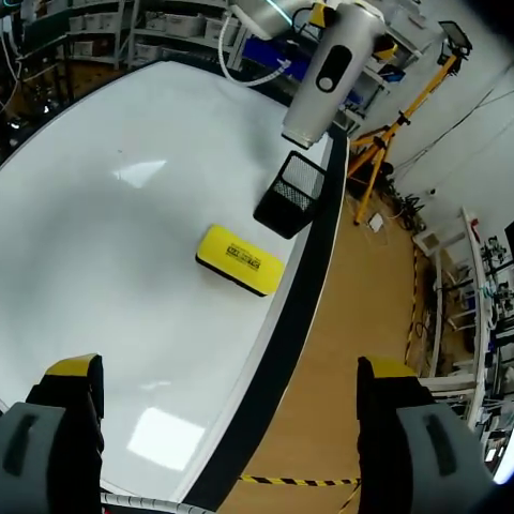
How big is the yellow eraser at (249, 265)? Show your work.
Physical span ≈ 11.1 cm
Edges: (202, 240), (279, 282)
Apparent span = √((279 − 202)² + (282 − 240)²) = 88 px
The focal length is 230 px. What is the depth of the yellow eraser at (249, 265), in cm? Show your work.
Distance = focal length × physical span ÷ apparent span = 230 × 11.1 ÷ 88 = 29.0 cm
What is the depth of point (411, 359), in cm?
131.5
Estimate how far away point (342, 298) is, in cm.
131.8
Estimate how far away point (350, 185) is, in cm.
166.7
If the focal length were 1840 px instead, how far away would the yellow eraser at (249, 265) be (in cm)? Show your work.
Distance = focal length × physical span ÷ apparent span = 1840 × 11.1 ÷ 88 = 232.1 cm
